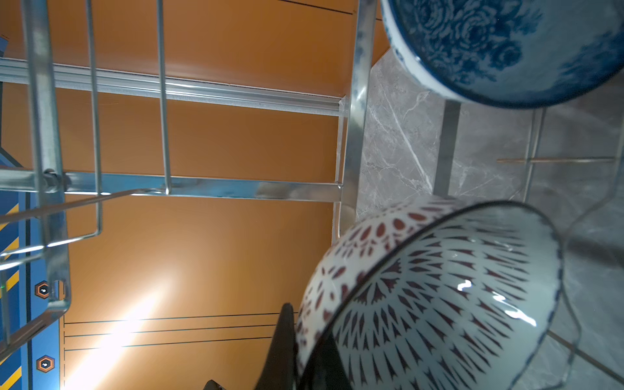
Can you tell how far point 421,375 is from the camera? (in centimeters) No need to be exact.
About 11 centimeters.
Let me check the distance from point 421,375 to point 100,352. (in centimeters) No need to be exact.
I'd say 89 centimeters.
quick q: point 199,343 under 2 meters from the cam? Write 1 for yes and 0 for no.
1
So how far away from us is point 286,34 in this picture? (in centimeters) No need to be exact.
I'd estimate 39 centimeters.
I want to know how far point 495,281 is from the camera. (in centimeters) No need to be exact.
11 centimeters from the camera.
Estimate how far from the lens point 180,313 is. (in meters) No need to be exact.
Around 0.65 meters.
